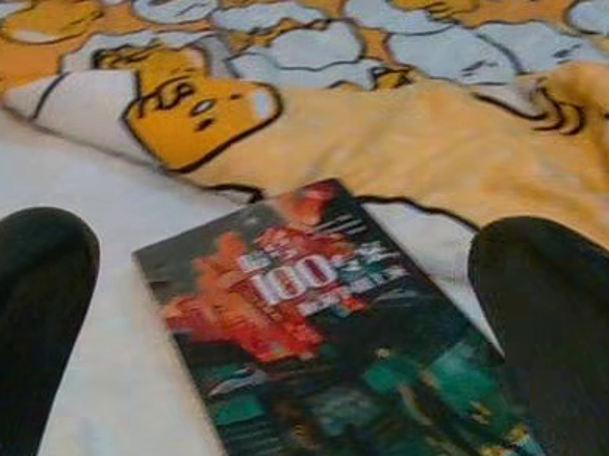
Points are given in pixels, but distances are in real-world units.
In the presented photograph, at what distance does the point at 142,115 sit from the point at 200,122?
0.045 meters

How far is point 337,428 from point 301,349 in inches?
1.74

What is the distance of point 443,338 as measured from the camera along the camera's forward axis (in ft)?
1.027

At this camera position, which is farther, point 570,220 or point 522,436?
point 570,220

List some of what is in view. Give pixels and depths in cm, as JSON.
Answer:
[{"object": "book", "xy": [340, 357], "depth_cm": 30.4}]

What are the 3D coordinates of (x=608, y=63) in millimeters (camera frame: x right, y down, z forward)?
(268, -147, 579)

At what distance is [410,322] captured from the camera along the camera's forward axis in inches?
12.58

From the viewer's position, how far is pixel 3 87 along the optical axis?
1.672 ft

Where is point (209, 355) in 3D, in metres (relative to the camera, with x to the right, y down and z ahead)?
(-0.046, 0.061, 0.303)

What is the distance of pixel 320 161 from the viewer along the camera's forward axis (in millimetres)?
412

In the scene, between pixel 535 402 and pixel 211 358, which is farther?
pixel 211 358

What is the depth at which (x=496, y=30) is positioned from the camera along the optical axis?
0.651 m

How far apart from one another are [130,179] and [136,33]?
0.268 metres

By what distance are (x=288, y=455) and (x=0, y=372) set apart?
0.709 feet

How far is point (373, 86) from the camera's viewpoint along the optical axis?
54.7cm

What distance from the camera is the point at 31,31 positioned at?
639 mm

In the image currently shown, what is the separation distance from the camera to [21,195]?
424mm
